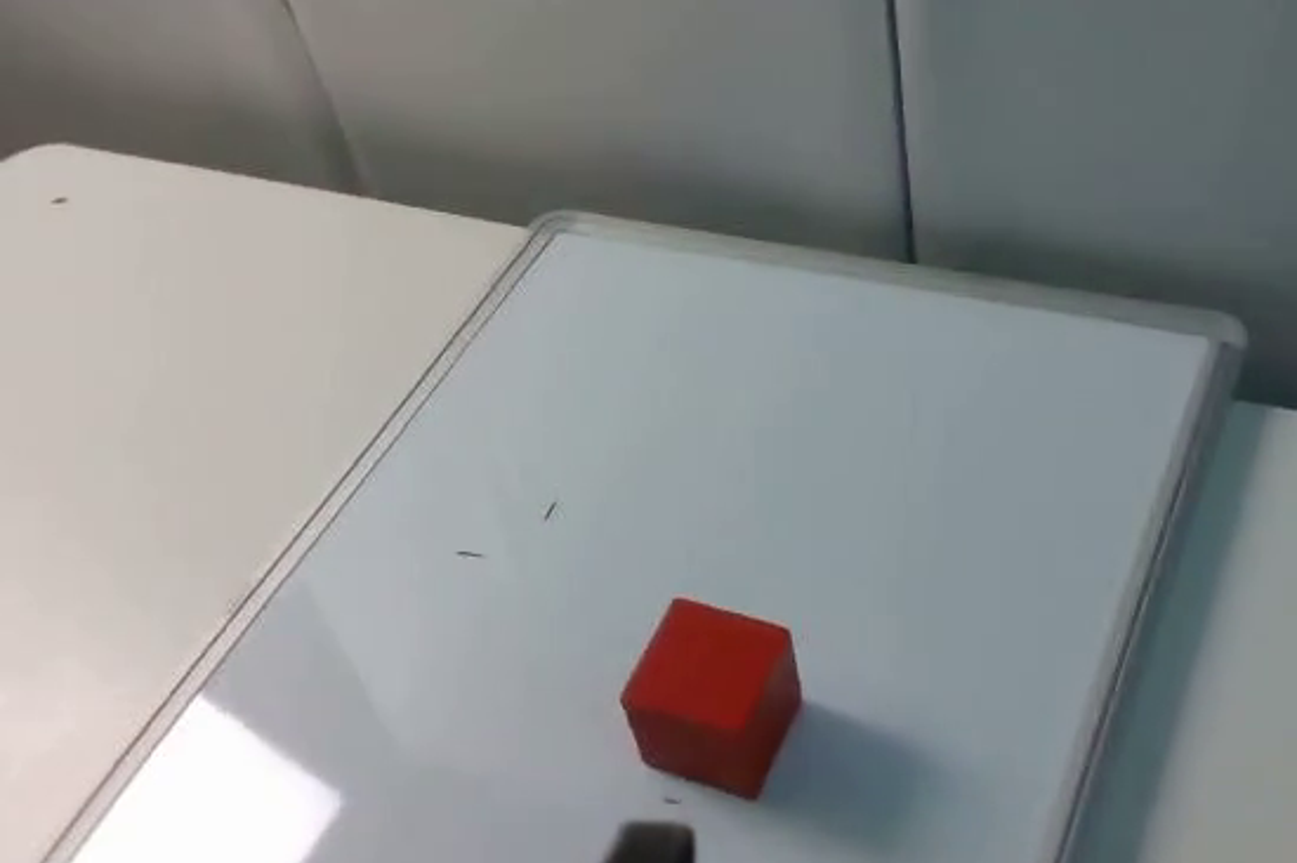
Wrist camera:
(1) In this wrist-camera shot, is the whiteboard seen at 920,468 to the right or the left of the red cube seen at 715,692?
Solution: Right.
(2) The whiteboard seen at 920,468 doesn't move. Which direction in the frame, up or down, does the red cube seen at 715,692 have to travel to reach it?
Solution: Up.
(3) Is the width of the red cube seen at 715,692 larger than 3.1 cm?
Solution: Yes.
